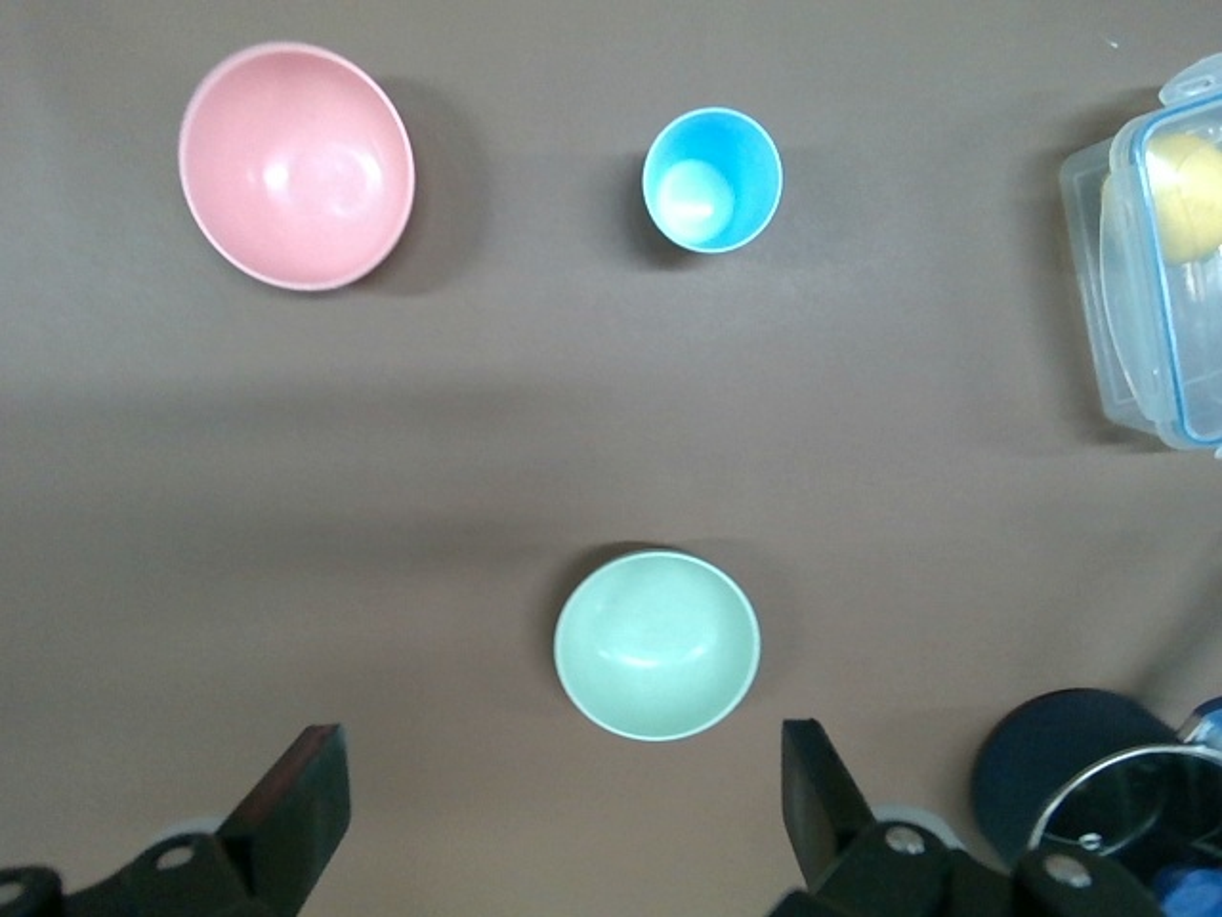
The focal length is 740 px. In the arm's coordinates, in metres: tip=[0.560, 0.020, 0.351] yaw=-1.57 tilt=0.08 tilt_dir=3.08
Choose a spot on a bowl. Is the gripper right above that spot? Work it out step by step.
Bowl: pixel (294, 151)
Spot straight below the gripper: (597, 447)
Gap right in the picture ≈ -0.188 m
Gap up in the picture ≈ 0.194 m
Picture right, in the arm's axes = (cos(yaw), sin(yaw)) = (cos(-1.57), sin(-1.57)) = (0.001, -1.000)
Picture up, in the arm's axes = (-sin(yaw), cos(yaw)) = (1.000, 0.001)
Move = gap right * picture right + gap up * picture up = -0.188 * (0.001, -1.000) + 0.194 * (1.000, 0.001) = (0.194, 0.188) m
New position = tip + move = (0.560, 0.020) + (0.194, 0.188) = (0.754, 0.208) m
Length of the move = sqrt(0.194^2 + 0.188^2) = 0.270 m
Lined up (within 0.02 m)? 0.270 >= 0.02, so no
